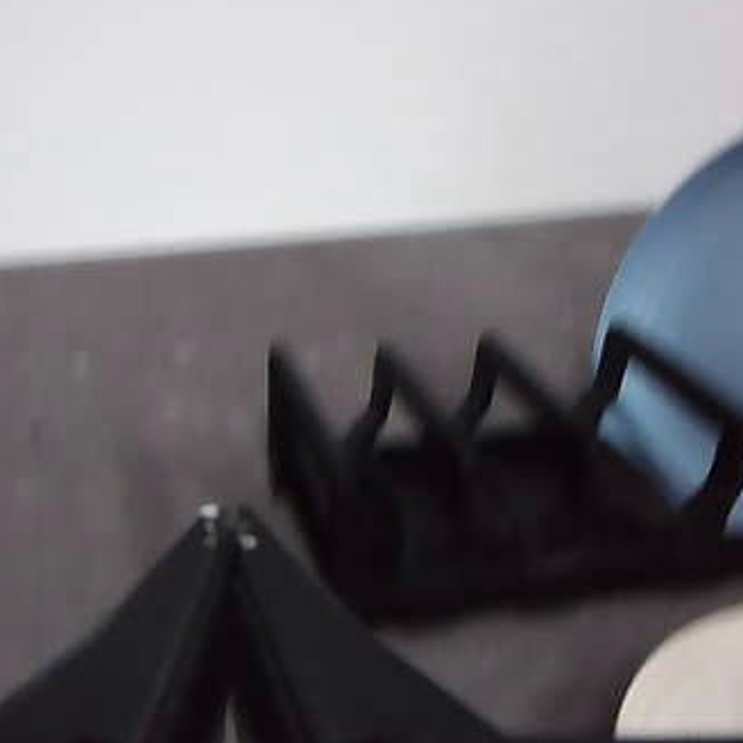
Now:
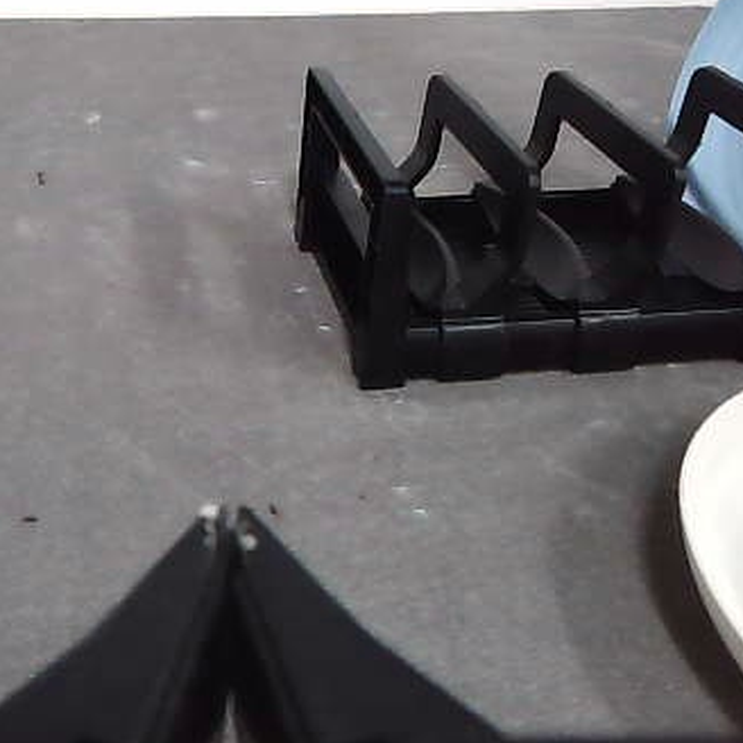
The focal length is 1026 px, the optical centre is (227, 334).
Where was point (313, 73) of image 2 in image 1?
[275, 347]
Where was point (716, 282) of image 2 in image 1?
[641, 527]
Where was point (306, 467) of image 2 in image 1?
hidden
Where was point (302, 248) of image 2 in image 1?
[275, 496]
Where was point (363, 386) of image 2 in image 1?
hidden
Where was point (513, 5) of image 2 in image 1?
[458, 223]
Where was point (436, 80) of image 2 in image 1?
[381, 355]
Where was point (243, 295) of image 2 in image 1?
hidden
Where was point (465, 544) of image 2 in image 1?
out of view
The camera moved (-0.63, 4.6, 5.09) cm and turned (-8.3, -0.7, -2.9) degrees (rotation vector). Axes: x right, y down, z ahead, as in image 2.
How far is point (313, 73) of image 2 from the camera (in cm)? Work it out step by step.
Match in image 1: (275, 347)
Lens distortion: small
With the camera's turn undone = (275, 347) rotated by (8.3, 0.7, 2.9) degrees = (291, 200)
Disparity in y = 200 - 73 = 127 px
Pixels from centre = 200 - 334 = -134 px
Depth = (focal length * move down - pixels from centre * move ahead) / disparity = (1026 * 4.6 - (-134) * 5.09) / 127 = (4719.6 - (-682.06)) / 127 = 5401.66 / 127 = 42.5 cm
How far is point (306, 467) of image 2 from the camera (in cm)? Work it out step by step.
Match in image 1: hidden, so can't triangulate
Estimated depth ≈ 32.8 cm
